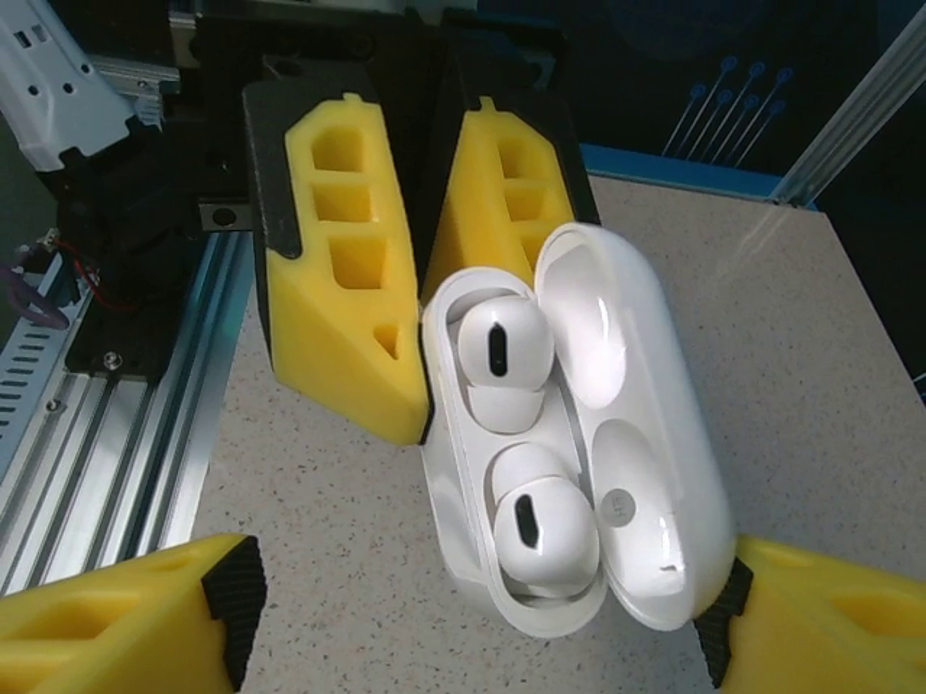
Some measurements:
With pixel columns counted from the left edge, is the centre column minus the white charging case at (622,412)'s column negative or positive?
Negative
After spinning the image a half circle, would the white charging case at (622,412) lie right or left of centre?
Left
